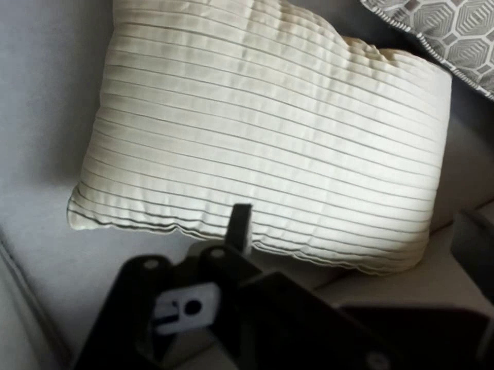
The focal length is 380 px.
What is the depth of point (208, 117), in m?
0.34
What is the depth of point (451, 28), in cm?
42.6
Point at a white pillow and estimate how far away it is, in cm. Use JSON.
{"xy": [261, 113], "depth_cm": 34.7}
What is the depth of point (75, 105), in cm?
39.8
